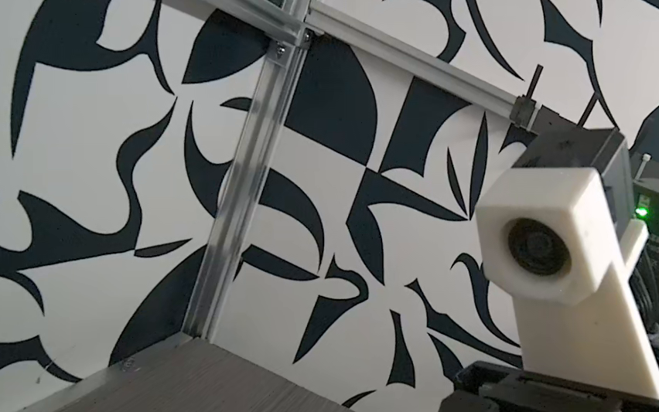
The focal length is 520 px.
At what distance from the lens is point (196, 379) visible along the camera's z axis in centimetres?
70.8

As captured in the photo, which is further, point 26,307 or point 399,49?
point 399,49

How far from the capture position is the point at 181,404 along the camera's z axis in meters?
0.655

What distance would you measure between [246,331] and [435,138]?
1.282ft

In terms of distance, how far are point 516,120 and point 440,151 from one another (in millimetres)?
111

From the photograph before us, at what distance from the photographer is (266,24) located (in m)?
0.678

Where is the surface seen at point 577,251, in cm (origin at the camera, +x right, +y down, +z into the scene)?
(6.2, 1.0, 11.9)

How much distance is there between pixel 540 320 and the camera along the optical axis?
0.515 feet

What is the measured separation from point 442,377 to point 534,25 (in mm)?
476

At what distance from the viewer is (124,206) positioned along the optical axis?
0.639 m

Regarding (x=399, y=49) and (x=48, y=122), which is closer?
(x=48, y=122)

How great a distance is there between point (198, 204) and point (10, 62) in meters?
0.295

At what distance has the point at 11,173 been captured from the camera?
514 mm

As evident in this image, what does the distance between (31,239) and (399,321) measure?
424 mm

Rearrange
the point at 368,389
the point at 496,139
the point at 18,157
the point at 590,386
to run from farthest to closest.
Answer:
1. the point at 368,389
2. the point at 496,139
3. the point at 18,157
4. the point at 590,386

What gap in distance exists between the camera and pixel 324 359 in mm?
793

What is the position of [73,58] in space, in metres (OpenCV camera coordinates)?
(-0.196, -0.109, 0.523)

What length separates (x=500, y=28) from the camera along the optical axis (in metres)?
0.669

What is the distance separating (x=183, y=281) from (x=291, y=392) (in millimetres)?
204

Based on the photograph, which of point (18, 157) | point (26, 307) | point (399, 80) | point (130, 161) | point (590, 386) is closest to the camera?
point (590, 386)

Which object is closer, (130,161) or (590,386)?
(590,386)

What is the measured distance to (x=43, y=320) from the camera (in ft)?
1.951

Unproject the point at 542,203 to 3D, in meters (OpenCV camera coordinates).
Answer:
(0.053, -0.001, 0.122)
